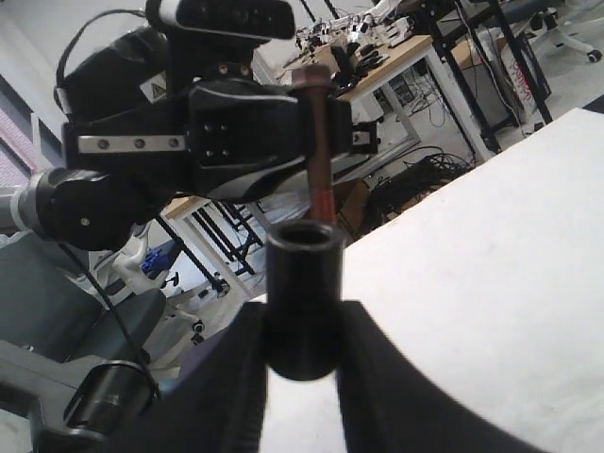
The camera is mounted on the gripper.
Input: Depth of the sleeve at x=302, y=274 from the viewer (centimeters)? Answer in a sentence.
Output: Measured from the camera, the sleeve at x=302, y=274 is 10.1 cm away.
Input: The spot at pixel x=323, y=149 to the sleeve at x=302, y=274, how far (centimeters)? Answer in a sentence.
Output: The segment joining the spot at pixel x=323, y=149 and the sleeve at x=302, y=274 has a length of 7.7 cm.
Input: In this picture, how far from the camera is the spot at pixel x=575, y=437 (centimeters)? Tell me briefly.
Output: The depth of the spot at pixel x=575, y=437 is 31.7 cm.
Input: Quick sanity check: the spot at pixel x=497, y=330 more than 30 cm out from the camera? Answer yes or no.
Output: yes
